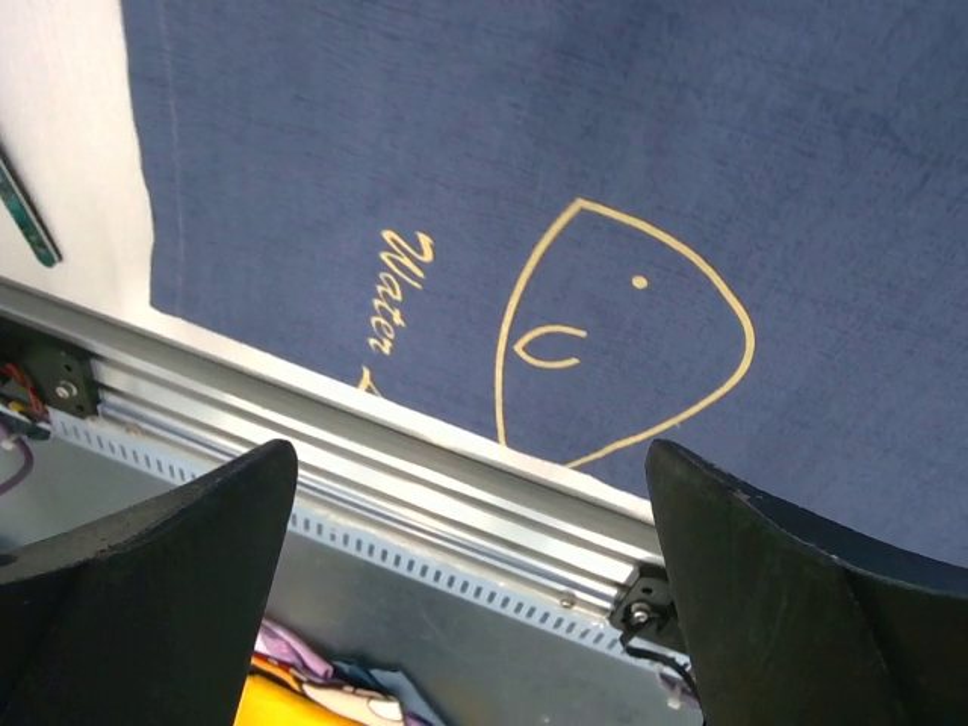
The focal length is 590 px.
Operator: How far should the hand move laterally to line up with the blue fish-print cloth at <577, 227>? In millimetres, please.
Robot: Right by 45 millimetres
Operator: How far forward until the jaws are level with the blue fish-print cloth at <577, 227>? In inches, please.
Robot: 5.2 inches
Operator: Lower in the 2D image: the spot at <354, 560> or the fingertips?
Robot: The spot at <354, 560>
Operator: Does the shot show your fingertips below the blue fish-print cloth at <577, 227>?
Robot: Yes
